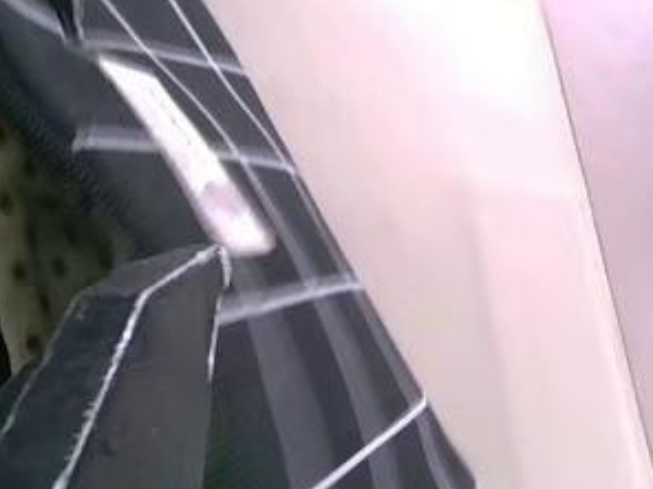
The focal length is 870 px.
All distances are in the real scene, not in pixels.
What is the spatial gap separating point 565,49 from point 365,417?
21.0 centimetres

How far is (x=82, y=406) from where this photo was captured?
0.219 ft

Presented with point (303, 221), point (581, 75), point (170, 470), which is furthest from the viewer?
point (581, 75)

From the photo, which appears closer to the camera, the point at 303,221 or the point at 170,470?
the point at 170,470

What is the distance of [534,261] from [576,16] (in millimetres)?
137

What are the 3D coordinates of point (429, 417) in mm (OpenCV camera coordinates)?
(30, 50, 258)

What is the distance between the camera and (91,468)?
2.56 inches

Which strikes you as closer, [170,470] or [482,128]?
[170,470]

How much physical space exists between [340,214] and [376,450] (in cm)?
7.8

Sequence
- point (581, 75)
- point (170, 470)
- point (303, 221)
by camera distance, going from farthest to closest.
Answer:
point (581, 75)
point (303, 221)
point (170, 470)

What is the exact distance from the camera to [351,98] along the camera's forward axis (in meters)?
0.297

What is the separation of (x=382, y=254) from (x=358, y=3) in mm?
101

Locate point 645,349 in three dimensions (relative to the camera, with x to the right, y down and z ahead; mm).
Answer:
(115, 38, 309)

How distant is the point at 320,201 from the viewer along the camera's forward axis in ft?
0.896

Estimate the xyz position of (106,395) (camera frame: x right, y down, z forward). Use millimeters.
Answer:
(-16, 11, 69)

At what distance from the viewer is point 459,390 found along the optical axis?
269mm

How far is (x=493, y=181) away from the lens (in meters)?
0.313

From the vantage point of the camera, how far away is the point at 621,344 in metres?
0.305

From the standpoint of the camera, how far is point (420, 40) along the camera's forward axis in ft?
1.072

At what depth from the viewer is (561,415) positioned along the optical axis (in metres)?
0.282

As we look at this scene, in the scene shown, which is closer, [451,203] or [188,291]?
[188,291]

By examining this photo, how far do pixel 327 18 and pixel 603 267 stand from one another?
0.137 m
